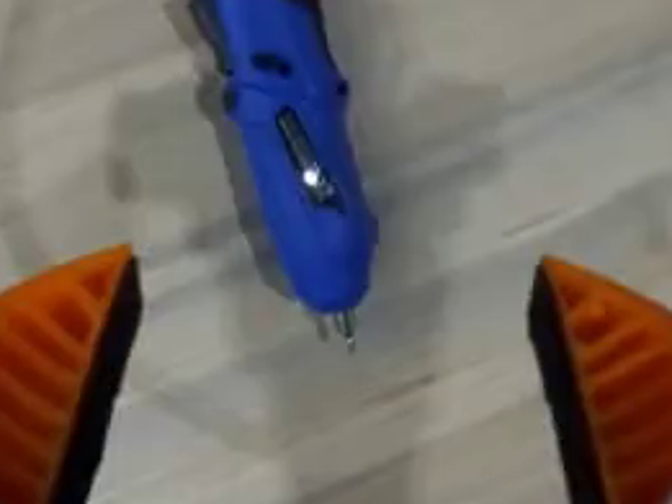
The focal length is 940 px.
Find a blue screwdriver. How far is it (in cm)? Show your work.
Position in the image: (258, 19)
Edge pixels: (227, 114), (340, 76)
Size in the image = sqrt((340 - 227)**2 + (114 - 76)**2) = 119 px
Actual size ~ 5.0 cm
Distance = focal length * actual size / size in the image = 940 * 5.0 / 119 = 39.5 cm
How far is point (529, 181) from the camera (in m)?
0.468
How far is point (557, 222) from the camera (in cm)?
47.6
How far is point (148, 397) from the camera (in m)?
0.448
